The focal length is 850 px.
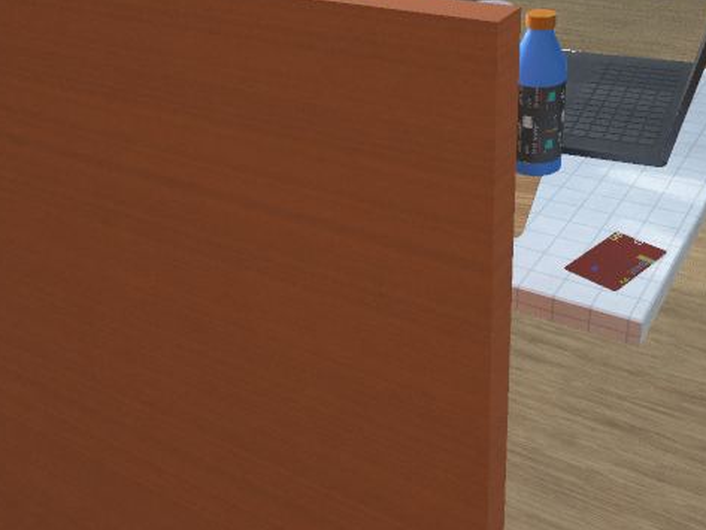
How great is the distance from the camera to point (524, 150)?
89.0 cm

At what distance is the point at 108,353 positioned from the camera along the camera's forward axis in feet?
1.710

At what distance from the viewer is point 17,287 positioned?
0.544 meters

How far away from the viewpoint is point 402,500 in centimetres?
43.2

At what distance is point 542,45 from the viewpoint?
2.734ft

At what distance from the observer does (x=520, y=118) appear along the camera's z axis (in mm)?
875

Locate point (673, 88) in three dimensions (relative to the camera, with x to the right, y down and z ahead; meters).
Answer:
(0.410, -0.225, 1.052)

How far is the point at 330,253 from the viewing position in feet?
1.224

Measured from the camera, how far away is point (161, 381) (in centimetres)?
50.3

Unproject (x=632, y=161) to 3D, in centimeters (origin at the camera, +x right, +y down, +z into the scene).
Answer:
(30.5, -11.3, 90.9)

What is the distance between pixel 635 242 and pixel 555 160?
156 mm

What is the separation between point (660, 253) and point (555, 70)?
21.4 centimetres

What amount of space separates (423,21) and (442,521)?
248mm

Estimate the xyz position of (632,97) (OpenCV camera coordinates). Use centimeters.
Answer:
(35.0, -20.9, 103.5)

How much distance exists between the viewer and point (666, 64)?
112.8 cm
